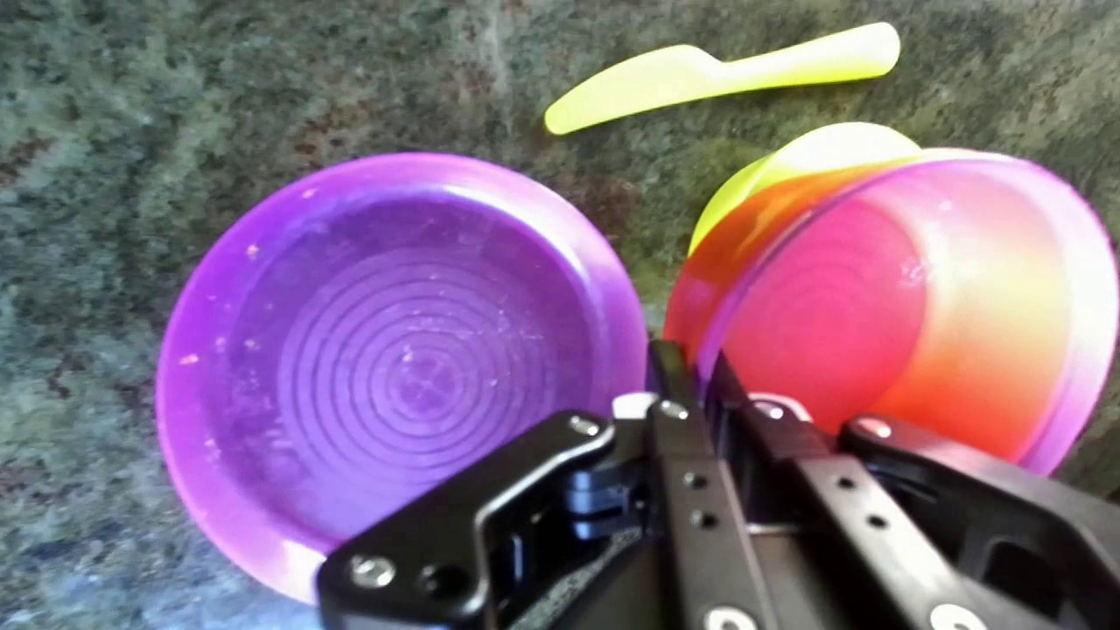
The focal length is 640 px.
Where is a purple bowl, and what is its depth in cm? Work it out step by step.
Pixel: (406, 313)
Edge pixels: (171, 475), (580, 214)
Apparent span = sqrt((580 - 171)^2 + (475 - 214)^2) = 485 px
Real span ≈ 17.6 cm
Depth = focal length * real span / apparent span = 640 * 17.6 / 485 = 23.2 cm
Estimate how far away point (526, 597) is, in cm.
10.7
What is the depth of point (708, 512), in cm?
9.0
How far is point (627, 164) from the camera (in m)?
0.28
